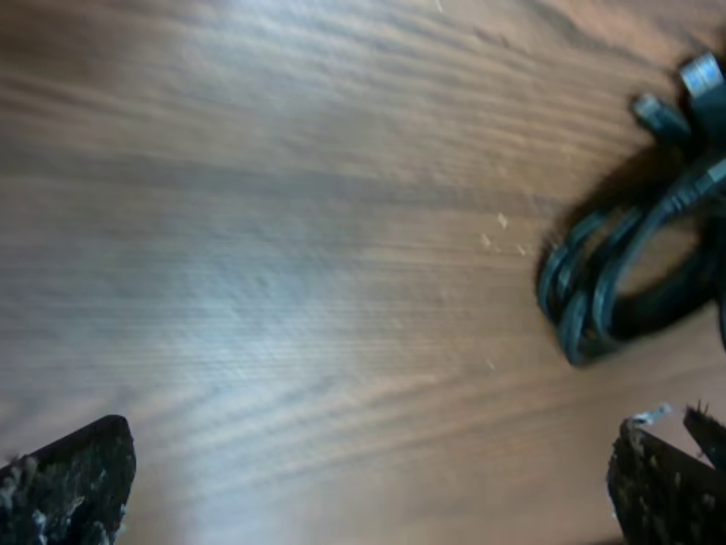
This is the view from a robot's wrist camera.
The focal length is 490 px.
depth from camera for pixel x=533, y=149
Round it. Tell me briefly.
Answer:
Depth: 19 centimeters.
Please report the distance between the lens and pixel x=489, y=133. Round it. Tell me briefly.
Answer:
Looks like 18 centimeters.
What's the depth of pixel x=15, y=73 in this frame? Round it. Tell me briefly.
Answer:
13 centimeters or so.
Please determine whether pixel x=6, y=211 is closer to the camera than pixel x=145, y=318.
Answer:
Yes.
